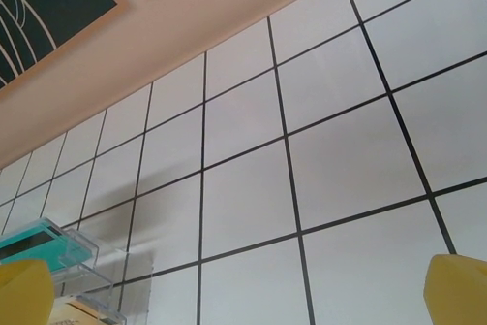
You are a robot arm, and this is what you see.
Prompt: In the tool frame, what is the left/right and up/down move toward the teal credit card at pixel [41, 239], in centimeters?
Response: Left 15.8 cm, then down 14.4 cm.

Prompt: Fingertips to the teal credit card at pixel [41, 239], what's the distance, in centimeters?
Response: About 27.7 cm.

